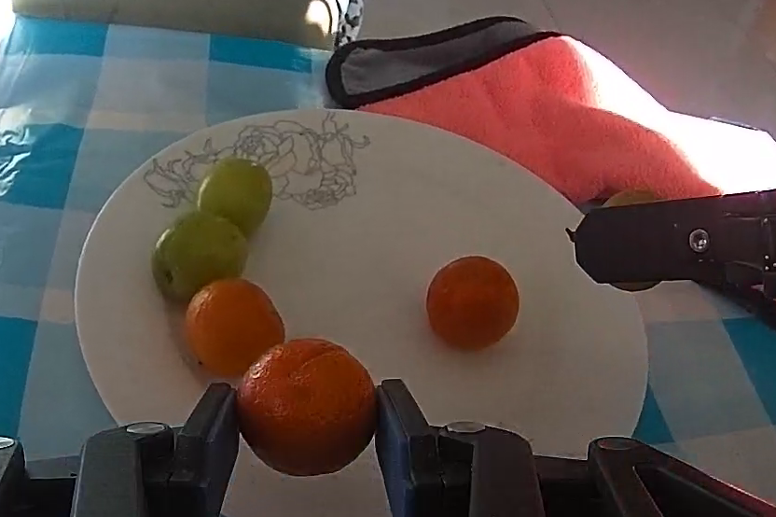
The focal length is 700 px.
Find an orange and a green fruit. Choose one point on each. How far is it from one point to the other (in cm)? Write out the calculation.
Orange: at (308, 409), depth ≈ 12.9 cm
Green fruit: at (204, 248), depth ≈ 22.5 cm
Offset in the image plane ≈ 4.4 cm
Depth offset = 22.5 - 12.9 = 9.6 cm
Distance = √(offset in the image plane² + depth offset²) = √(4.4² + 9.6²) = 10.6 cm
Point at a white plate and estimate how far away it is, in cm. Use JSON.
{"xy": [381, 202], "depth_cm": 29.1}
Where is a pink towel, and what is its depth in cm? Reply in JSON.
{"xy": [551, 105], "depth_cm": 34.2}
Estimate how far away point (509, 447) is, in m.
0.096
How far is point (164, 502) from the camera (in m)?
0.096
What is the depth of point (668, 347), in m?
0.257
